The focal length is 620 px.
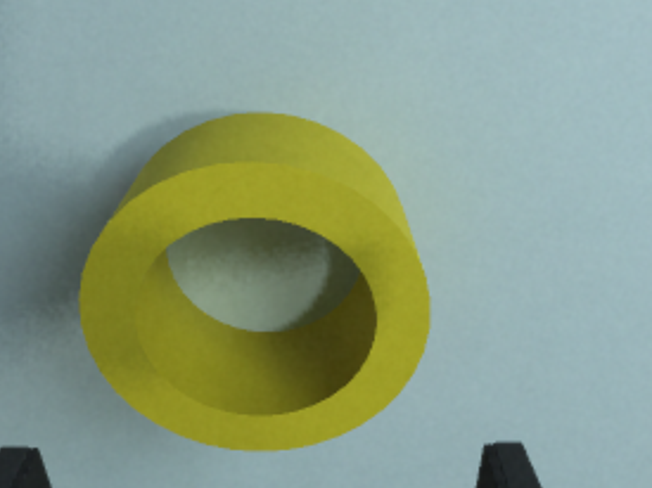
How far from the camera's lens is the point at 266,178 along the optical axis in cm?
17.1

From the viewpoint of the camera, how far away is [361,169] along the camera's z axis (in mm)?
195

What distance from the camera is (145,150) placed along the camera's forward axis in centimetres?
21.6

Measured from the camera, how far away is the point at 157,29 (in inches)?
7.74

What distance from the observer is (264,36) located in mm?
199

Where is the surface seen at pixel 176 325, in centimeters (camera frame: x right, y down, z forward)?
(-5.5, 3.0, 22.7)

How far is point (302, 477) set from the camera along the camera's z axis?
296mm

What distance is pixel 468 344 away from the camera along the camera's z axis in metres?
0.261

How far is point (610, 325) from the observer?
0.258 metres

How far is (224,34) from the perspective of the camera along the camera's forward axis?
198 mm
